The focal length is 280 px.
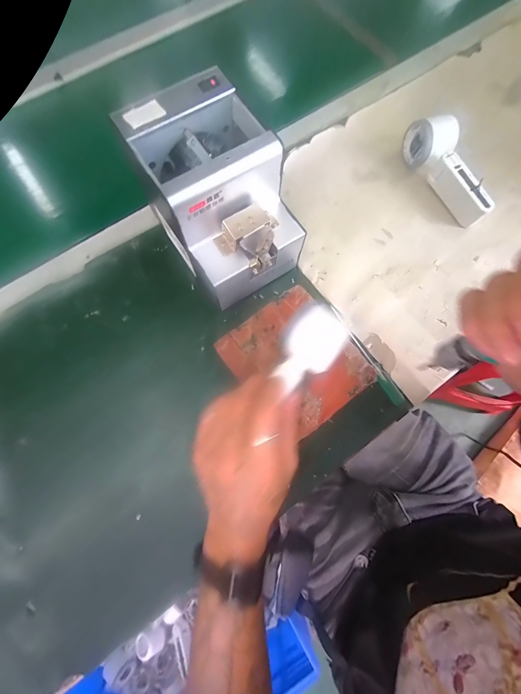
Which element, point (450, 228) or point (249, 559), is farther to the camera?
point (450, 228)

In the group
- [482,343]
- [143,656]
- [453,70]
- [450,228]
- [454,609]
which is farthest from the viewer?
[143,656]

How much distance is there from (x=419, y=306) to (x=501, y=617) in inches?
12.09

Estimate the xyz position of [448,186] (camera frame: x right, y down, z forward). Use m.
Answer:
(0.263, -0.225, 0.396)

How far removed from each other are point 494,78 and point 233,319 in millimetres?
607

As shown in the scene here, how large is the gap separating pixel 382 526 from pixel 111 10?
1.718 metres

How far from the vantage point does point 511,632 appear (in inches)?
7.77

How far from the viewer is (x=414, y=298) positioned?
1.246 feet

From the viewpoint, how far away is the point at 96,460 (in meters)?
0.348

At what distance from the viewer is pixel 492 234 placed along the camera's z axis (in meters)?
0.397

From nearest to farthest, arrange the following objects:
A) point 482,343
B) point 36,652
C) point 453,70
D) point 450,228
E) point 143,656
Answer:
point 482,343
point 36,652
point 450,228
point 453,70
point 143,656

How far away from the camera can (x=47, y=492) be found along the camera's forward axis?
12.75 inches

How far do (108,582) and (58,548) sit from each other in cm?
6.7

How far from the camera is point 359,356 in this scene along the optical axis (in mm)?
323

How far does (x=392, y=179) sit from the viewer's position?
0.430m

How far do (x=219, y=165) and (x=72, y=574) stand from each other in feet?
1.473

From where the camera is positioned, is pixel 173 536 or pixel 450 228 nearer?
pixel 173 536

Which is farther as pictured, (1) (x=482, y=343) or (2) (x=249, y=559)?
(2) (x=249, y=559)

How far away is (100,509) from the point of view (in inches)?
13.19

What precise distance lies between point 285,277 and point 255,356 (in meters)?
0.130

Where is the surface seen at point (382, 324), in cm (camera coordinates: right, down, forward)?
(16.1, -3.0, 37.2)

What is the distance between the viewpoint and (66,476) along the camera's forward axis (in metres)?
0.336

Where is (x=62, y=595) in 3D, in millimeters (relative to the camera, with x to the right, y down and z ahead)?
(-210, 263, 299)
